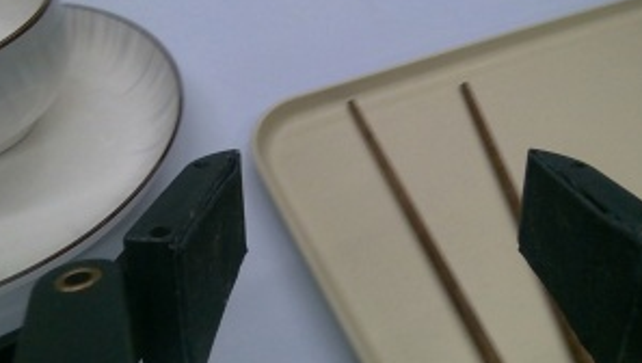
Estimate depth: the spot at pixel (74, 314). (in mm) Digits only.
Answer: 63
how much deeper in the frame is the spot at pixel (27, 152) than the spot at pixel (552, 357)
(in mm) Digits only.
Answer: 41
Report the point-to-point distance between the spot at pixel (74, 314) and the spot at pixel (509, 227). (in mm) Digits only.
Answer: 197
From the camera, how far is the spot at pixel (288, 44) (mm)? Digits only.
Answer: 299
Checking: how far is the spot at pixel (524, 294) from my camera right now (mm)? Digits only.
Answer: 198
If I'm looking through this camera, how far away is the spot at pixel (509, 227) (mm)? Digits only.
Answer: 218
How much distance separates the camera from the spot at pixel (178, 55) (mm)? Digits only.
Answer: 288
